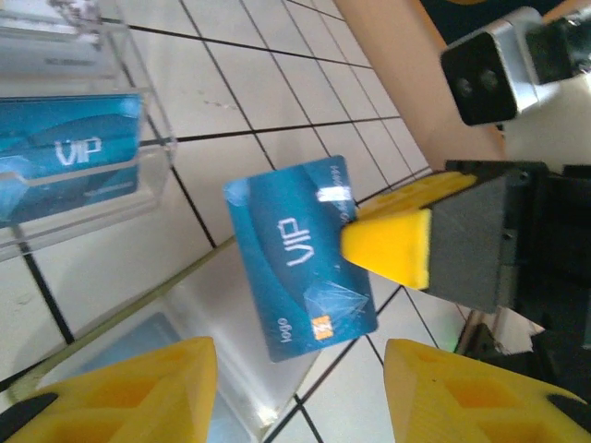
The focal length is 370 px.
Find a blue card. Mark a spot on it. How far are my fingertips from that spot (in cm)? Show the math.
Where the fingertips would meet: pixel (299, 356), depth ≈ 9.4 cm
Blue card: pixel (295, 250), depth ≈ 15.9 cm
Ahead = object depth - fingertip depth = 15.9 - 9.4 = 6.5 cm
Right of the fingertips ≈ 0.0 cm
Down from the fingertips ≈ -2.2 cm
Distance = √(ahead² + right² + down²) = √(6.5² + 0.0² + (-2.2)²) = 6.9 cm
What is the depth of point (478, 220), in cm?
14.4
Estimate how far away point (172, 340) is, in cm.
18.7
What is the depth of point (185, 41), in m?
0.314
